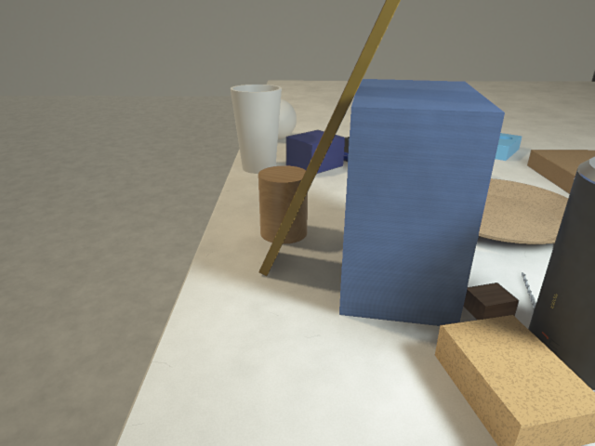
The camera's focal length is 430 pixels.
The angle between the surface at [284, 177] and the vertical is 89 degrees.
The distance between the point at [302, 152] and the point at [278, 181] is 202 millimeters.
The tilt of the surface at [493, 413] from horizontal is 90 degrees.
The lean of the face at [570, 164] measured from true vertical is 90 degrees.
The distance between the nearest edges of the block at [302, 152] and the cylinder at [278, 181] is 144 millimeters.
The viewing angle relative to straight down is 64 degrees.
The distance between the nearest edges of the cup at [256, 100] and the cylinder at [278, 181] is 146 millimeters.
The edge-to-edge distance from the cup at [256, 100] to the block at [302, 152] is 12 millimeters.
